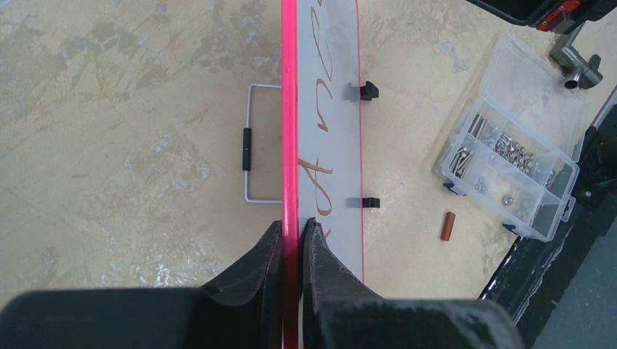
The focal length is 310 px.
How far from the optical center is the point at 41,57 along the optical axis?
0.356 m

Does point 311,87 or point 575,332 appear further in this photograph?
point 575,332

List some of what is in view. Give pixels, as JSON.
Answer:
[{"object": "whiteboard", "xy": [335, 109]}]

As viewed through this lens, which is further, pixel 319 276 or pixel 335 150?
pixel 335 150

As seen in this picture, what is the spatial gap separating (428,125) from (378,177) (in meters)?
0.113

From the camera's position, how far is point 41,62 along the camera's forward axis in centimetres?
35.5

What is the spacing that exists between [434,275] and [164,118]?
421 mm

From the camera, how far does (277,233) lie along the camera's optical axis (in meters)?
0.125

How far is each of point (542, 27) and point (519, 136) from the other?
1.264 ft

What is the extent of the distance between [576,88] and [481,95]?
202 mm

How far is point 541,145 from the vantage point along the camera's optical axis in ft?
1.628

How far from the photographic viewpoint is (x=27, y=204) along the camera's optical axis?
13.50 inches

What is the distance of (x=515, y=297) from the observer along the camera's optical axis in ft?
1.533

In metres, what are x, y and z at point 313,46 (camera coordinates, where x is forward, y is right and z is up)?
(0.168, 0.000, 0.070)

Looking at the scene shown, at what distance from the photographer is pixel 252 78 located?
40.9 centimetres

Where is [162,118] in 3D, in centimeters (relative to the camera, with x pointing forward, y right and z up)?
(38.0, -18.5, 7.2)

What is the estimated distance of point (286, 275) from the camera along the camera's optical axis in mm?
114

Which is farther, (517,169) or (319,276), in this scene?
(517,169)
